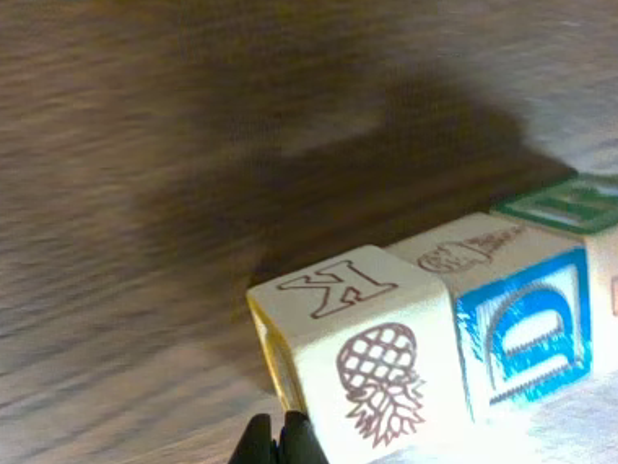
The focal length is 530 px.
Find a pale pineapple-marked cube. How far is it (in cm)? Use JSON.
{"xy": [352, 316], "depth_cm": 9.1}
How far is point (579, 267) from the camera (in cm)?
10.1
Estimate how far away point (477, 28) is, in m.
0.114
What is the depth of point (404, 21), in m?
0.109
